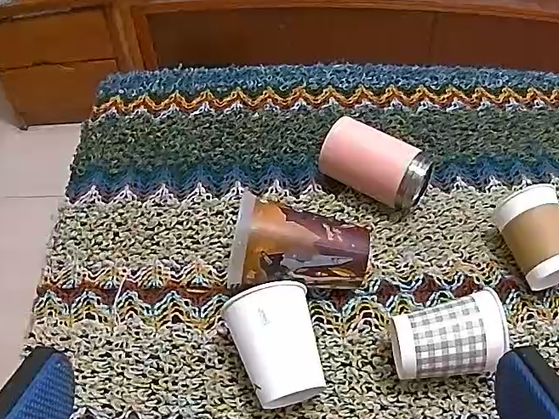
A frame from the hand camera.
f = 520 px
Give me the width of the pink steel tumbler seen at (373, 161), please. 6.6 cm.
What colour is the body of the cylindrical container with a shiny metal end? Its body is pink.
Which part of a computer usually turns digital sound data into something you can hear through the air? The speakers turn it into sound you can hear.
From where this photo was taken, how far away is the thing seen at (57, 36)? 131.8 cm.
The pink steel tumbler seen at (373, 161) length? 10.9 cm.
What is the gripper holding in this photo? Nothing
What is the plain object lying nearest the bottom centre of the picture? It is a white paper cup.
